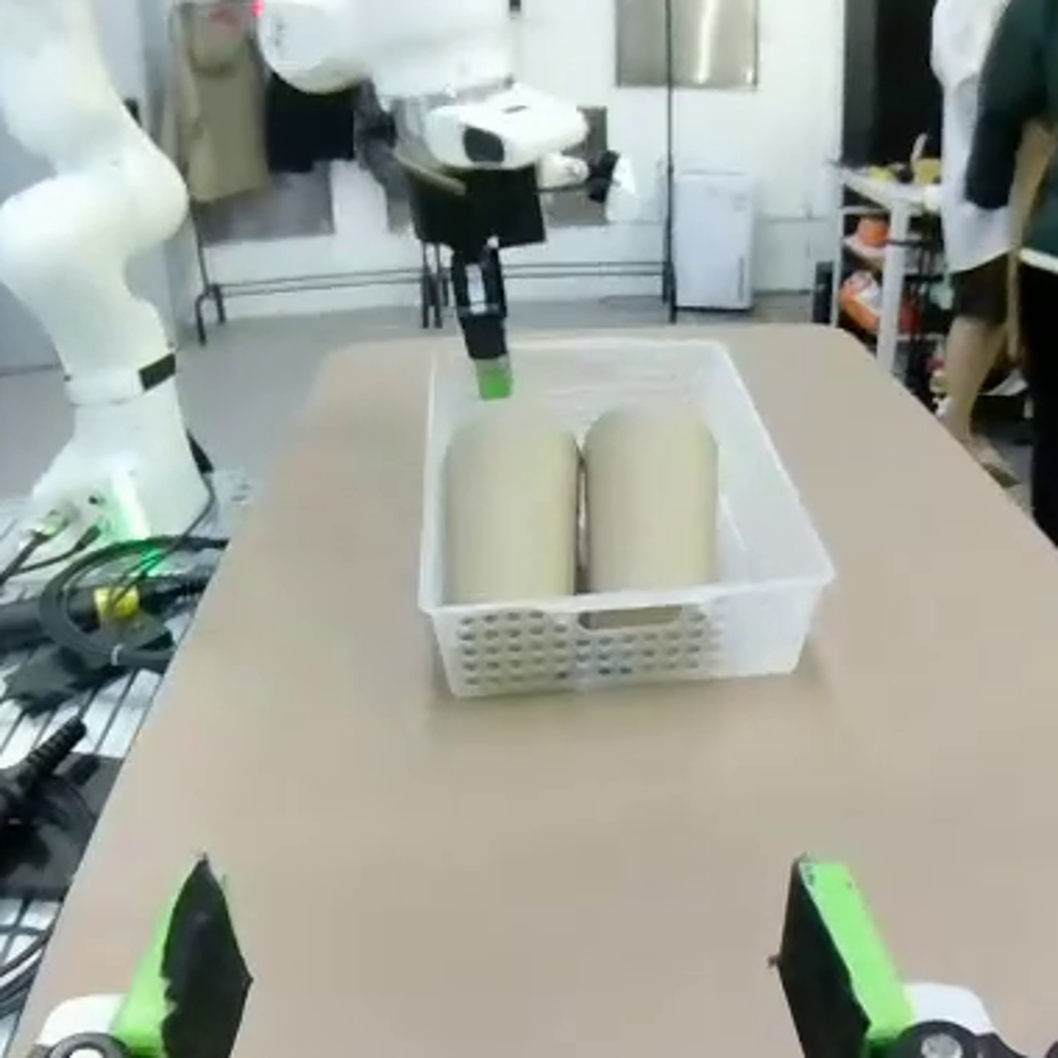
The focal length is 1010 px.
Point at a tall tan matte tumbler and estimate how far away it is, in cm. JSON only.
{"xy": [510, 460], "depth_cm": 57.3}
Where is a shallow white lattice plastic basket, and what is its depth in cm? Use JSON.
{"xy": [744, 622], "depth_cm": 51.3}
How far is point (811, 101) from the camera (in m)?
3.56
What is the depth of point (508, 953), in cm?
39.4
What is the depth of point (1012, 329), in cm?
190.8
